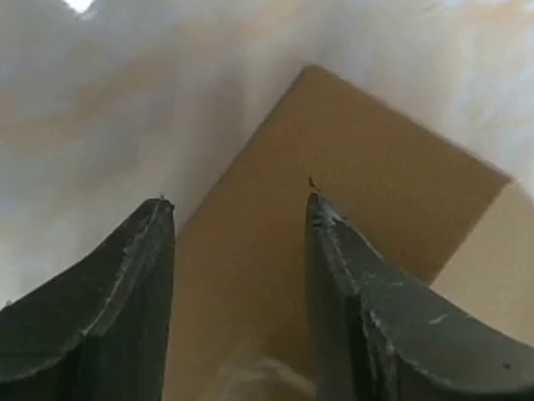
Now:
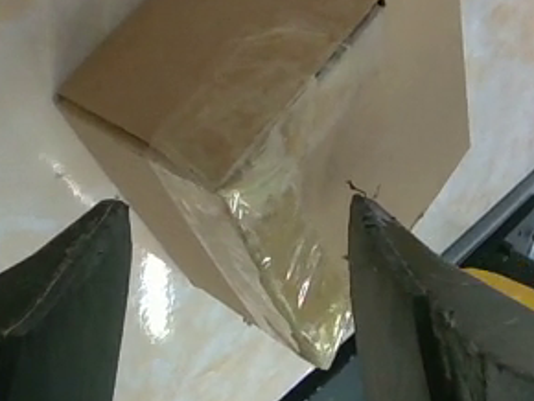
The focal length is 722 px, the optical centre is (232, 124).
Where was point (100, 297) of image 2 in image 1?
on the gripper
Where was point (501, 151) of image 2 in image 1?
out of view
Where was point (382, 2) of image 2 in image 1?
moved
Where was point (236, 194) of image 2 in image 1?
moved
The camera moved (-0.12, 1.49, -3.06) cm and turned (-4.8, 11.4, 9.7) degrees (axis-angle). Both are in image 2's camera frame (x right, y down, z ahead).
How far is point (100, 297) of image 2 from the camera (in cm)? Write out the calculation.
In image 1: it moves with the camera, so can't triangulate
Depth ≈ 11.5 cm
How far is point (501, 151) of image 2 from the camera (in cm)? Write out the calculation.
In image 1: out of view, so can't triangulate
Depth ≈ 51.1 cm
